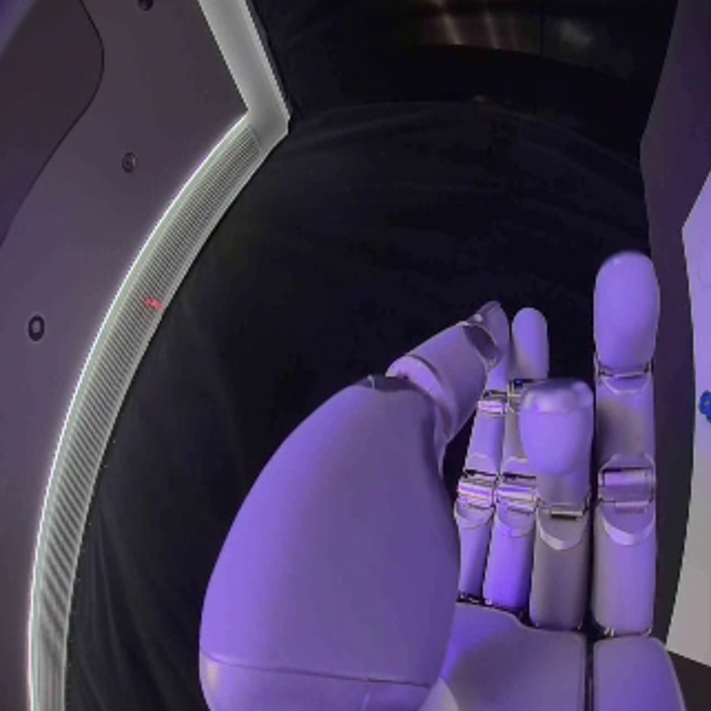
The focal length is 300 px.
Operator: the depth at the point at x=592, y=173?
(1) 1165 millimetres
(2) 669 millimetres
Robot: 2
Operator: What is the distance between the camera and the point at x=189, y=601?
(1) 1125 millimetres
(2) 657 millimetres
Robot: 2
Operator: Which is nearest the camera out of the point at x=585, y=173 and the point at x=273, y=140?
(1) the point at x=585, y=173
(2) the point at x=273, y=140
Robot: 1
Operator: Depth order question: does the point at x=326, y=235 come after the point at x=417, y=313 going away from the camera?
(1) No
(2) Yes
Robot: 2
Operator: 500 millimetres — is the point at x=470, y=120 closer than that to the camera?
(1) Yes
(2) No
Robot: 2
